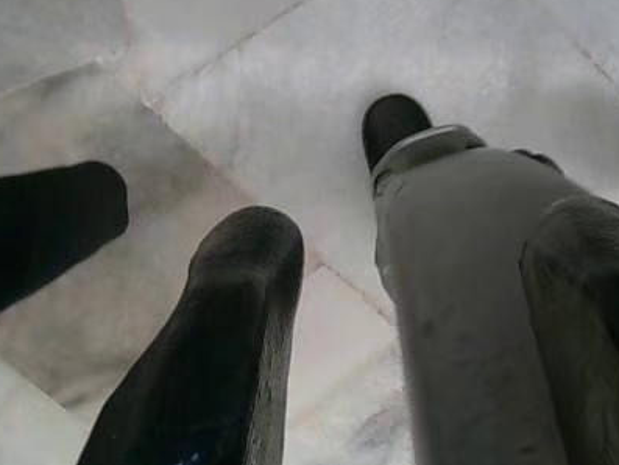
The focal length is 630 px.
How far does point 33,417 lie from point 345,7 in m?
0.512

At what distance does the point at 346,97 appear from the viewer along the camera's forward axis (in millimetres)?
568

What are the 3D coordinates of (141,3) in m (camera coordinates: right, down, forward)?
(-0.149, -0.204, 0.564)

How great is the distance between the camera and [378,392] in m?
0.628

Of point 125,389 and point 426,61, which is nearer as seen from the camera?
point 125,389

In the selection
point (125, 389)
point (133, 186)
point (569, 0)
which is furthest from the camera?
point (133, 186)

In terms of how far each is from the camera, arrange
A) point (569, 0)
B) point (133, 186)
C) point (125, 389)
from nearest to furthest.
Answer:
point (125, 389)
point (569, 0)
point (133, 186)

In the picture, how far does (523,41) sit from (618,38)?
87mm

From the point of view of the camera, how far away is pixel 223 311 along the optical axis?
70 mm

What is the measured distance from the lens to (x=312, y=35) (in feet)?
1.831

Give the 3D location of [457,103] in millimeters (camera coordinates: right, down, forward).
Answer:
(137, -118, 561)

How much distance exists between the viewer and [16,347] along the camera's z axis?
25.48 inches

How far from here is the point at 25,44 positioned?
1.909ft

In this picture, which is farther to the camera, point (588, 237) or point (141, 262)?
point (141, 262)

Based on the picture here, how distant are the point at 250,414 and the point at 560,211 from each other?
0.195 feet

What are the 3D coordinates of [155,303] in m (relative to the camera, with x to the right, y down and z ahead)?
(-0.149, 0.070, 0.626)

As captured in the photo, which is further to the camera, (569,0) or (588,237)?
(569,0)

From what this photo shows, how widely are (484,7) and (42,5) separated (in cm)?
39.5

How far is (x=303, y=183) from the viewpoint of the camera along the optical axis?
1.932 ft

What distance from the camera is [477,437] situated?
96 mm

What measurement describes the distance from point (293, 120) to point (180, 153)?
111 millimetres

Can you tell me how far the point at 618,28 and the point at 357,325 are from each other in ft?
1.208

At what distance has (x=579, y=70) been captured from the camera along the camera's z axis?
546mm
